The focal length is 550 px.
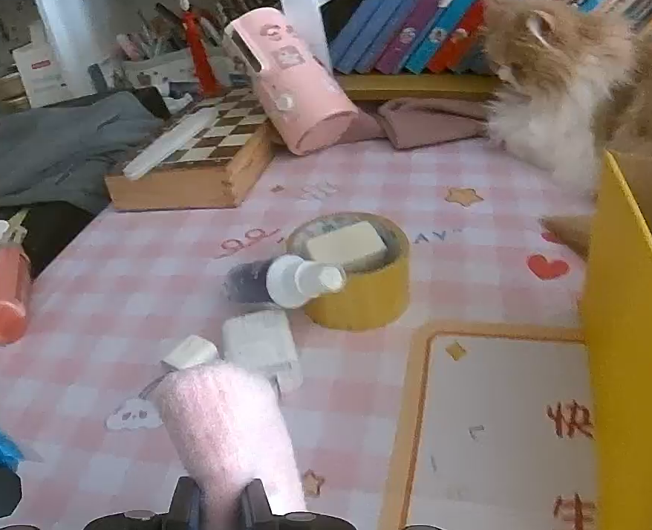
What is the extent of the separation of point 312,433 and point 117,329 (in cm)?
18.7

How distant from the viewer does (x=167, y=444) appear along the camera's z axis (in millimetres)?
302

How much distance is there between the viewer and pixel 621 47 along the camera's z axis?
476 mm

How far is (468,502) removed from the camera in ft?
0.827

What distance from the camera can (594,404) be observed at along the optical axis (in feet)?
0.947

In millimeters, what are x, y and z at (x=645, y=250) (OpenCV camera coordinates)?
(145, -13, 221)

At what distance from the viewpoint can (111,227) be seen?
541 mm

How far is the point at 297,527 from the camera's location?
8.9cm

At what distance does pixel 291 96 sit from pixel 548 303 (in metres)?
0.331

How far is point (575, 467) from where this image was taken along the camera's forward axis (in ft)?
0.853

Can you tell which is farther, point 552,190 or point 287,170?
point 287,170

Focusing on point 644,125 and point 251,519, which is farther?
point 644,125

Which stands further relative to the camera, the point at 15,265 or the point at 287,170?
the point at 287,170

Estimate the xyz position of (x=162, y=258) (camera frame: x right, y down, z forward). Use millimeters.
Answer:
(-143, -8, 475)

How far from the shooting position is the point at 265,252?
0.461 metres

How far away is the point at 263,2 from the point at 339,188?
18.85 inches

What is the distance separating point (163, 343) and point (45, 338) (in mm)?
110
